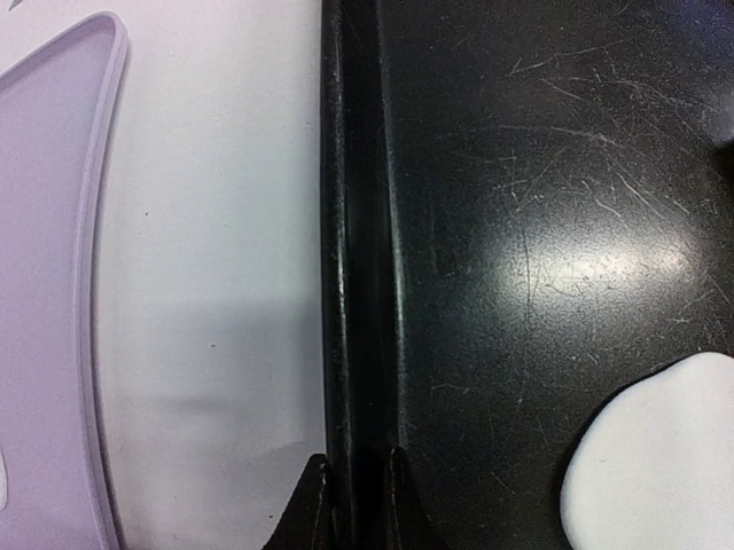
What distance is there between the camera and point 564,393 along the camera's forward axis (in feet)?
0.304

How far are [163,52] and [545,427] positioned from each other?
203 mm

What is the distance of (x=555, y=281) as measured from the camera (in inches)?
3.84

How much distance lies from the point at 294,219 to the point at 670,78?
0.144 metres

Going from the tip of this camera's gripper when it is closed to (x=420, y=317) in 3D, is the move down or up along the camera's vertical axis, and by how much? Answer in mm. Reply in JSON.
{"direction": "up", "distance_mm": 40}

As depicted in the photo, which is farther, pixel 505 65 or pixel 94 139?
pixel 94 139

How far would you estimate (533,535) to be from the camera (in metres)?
0.089

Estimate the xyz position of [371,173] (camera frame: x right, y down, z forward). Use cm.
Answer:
(0.4, -2.6, 10.5)

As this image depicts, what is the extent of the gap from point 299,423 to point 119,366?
0.240 feet

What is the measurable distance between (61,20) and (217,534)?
305 mm

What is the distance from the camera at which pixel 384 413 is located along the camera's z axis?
9.6 cm

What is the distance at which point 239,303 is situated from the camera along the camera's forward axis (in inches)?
4.65

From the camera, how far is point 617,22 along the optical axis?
10.3 centimetres

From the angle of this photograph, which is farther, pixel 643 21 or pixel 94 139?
pixel 94 139

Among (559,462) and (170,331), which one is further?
(170,331)

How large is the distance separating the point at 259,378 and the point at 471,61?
4.72 inches

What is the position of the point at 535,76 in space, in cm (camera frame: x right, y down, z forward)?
(5.7, -6.1, 10.5)

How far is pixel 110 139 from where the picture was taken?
14.0 cm

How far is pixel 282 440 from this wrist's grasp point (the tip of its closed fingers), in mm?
27

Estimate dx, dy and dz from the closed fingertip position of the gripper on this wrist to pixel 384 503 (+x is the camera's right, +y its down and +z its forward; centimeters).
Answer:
(0.6, -0.6, -2.5)

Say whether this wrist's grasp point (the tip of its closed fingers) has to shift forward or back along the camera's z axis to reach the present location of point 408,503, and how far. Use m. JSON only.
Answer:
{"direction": "back", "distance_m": 0.027}

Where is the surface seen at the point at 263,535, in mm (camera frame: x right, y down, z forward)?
(-31, 88, 106)

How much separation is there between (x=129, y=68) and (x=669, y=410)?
0.820ft

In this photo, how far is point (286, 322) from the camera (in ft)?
0.375

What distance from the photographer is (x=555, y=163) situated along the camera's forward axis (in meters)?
0.101
